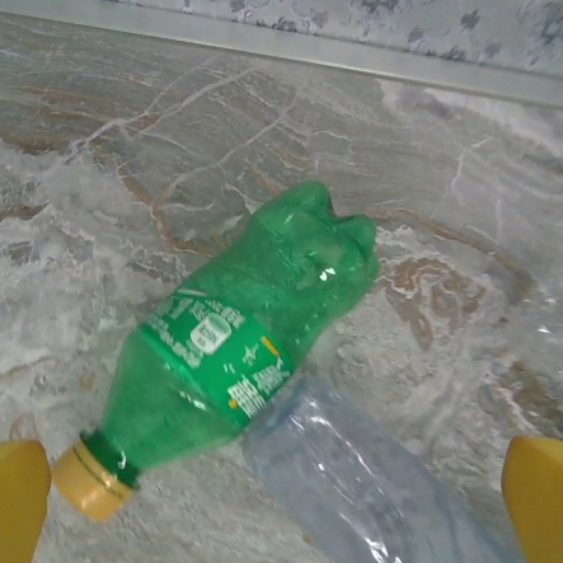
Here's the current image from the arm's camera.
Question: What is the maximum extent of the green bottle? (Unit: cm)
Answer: Best guess, 15.2 cm.

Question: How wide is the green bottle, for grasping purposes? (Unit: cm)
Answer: 5.7 cm or so.

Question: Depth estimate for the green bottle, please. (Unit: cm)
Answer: Approximately 18.3 cm.

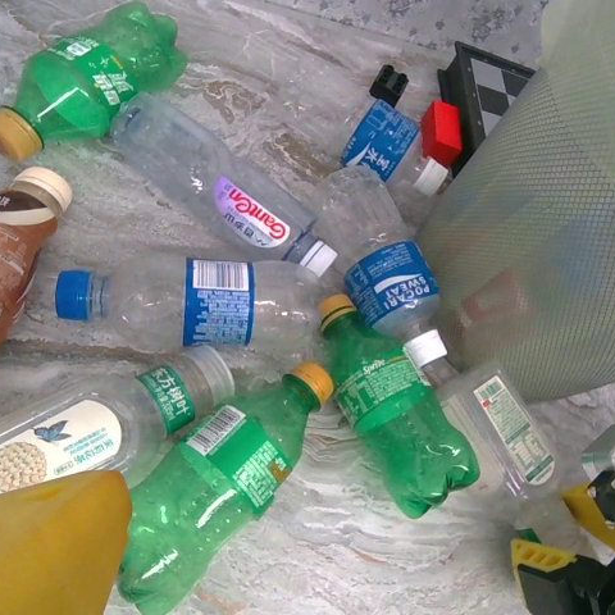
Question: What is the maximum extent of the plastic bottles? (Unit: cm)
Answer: Best guess, 15.5 cm.

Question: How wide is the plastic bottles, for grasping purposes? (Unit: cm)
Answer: 5.4 cm or so.

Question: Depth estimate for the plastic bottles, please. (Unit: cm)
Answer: Approximately 31.0 cm.

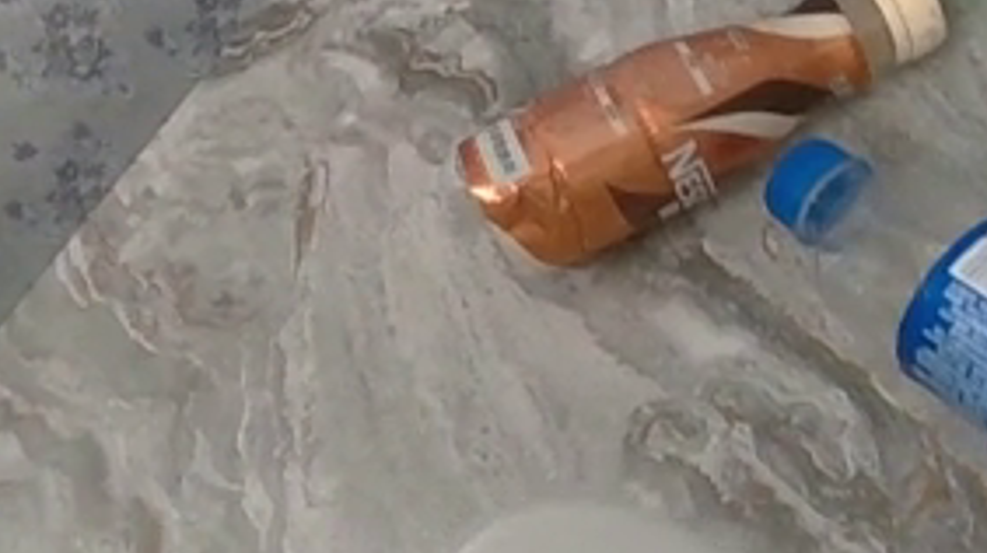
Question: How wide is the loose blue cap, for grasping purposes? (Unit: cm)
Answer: 2.7 cm or so.

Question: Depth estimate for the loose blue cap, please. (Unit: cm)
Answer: Approximately 42.1 cm.

